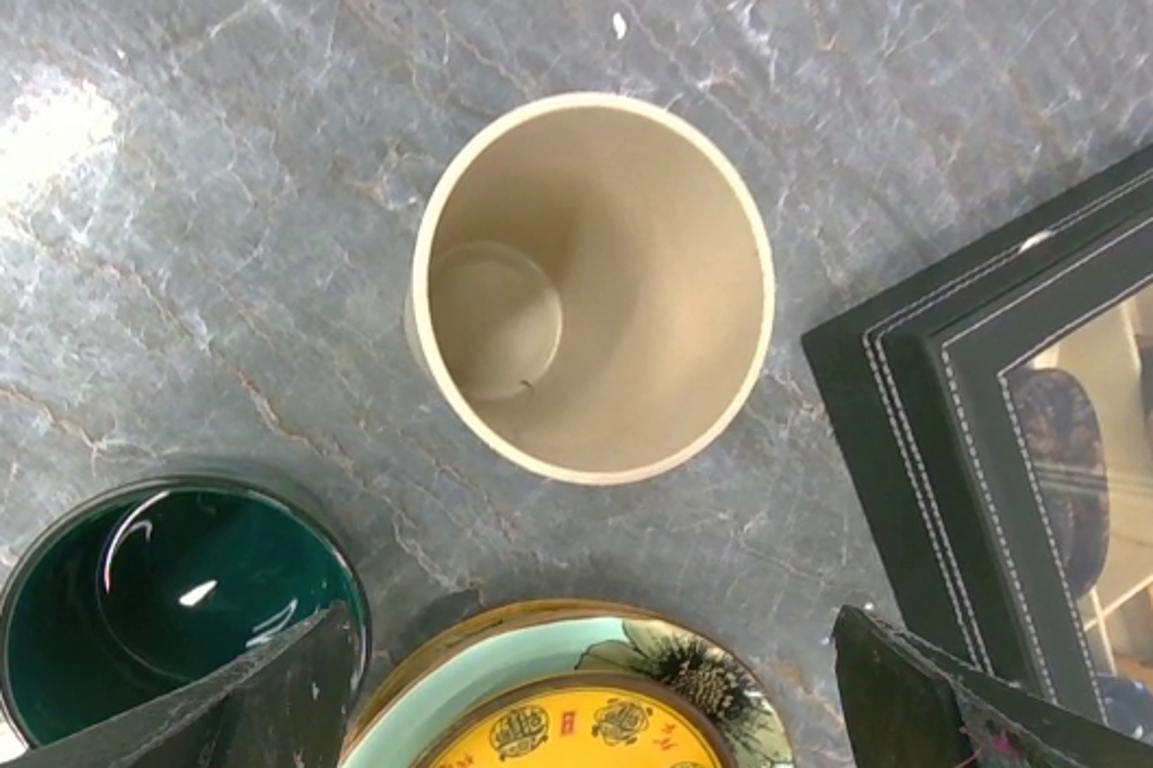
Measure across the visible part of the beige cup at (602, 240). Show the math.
True span: about 8.4 cm
Opposite edges: (555, 478), (630, 100)
Span in pixels = sqrt((630 - 555)^2 + (478 - 100)^2) = 385 px
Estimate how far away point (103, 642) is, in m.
0.262
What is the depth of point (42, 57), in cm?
25.3
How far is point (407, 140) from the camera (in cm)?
29.3
